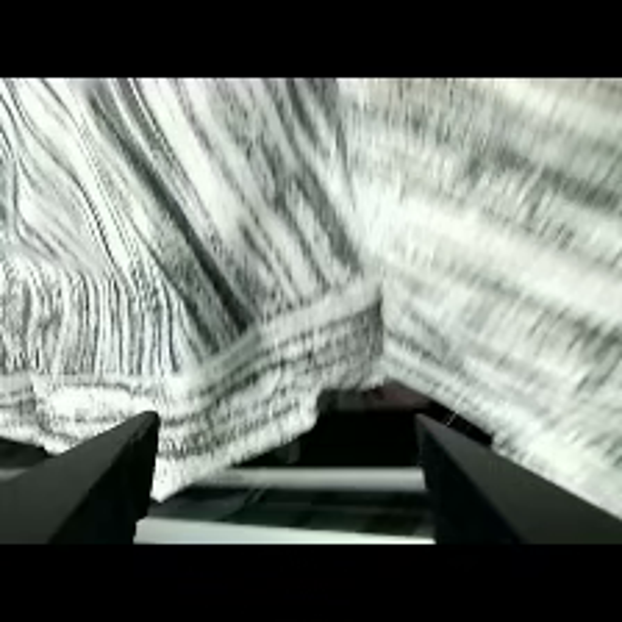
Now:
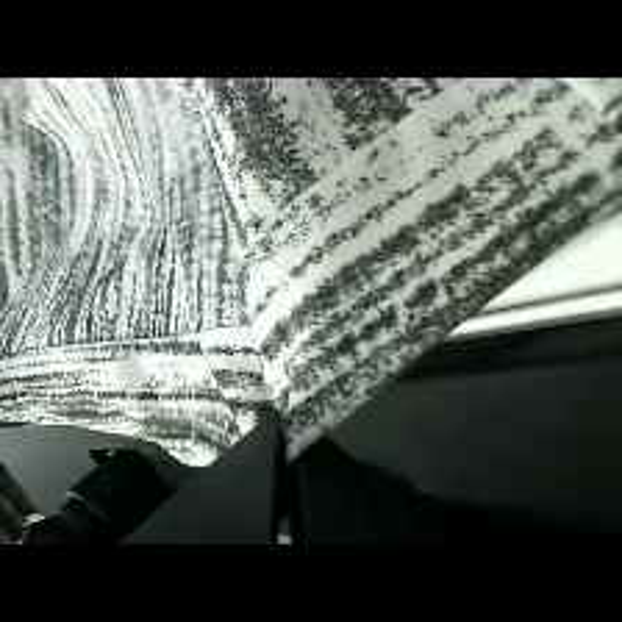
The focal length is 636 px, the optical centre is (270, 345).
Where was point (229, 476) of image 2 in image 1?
on the gripper
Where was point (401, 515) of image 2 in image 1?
on the gripper
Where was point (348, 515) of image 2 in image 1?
on the gripper
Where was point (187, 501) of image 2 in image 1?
on the gripper
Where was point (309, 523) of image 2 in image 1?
on the gripper
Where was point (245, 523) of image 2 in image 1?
on the gripper
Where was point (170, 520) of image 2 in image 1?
on the gripper
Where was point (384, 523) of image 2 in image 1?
on the gripper
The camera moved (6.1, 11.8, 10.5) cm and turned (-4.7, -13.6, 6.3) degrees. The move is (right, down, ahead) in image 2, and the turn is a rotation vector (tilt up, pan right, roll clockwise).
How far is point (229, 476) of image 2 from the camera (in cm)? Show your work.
Match in image 1: it moves with the camera, so can't triangulate
Depth: about 11.2 cm
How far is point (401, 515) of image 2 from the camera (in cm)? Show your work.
Match in image 1: it moves with the camera, so can't triangulate
Depth: about 9.8 cm
